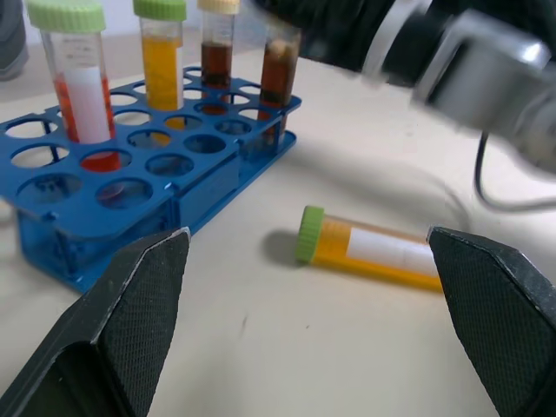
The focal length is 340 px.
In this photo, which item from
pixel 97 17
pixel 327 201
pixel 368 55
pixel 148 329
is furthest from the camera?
pixel 327 201

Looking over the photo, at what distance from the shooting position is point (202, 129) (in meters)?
0.24

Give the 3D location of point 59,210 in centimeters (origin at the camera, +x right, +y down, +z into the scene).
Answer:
(-10.1, 0.1, 15.8)

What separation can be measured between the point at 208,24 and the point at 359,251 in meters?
0.22

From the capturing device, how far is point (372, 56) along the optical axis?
0.713 feet

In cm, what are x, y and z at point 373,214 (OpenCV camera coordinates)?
(7.4, 0.4, 26.6)

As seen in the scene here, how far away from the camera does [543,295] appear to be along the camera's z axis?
0.206 ft

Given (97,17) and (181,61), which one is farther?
(181,61)

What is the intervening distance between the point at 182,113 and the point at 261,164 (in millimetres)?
76

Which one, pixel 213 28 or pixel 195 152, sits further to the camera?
pixel 213 28

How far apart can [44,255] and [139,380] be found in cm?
15.4

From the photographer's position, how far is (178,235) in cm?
9.2

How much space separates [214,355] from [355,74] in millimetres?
199

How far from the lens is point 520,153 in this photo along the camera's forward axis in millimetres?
213

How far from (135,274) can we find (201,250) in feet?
0.47

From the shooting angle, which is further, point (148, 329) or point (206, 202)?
point (206, 202)

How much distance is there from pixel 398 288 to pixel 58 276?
188mm

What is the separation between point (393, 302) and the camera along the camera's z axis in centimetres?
19.6

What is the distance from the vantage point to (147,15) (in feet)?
0.73

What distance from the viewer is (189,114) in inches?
10.32

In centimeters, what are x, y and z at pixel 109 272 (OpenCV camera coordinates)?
(-3.3, 1.3, 6.8)

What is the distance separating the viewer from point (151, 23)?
0.23 m

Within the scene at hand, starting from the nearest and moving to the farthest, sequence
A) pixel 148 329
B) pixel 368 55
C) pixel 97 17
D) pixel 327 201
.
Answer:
pixel 148 329, pixel 97 17, pixel 368 55, pixel 327 201
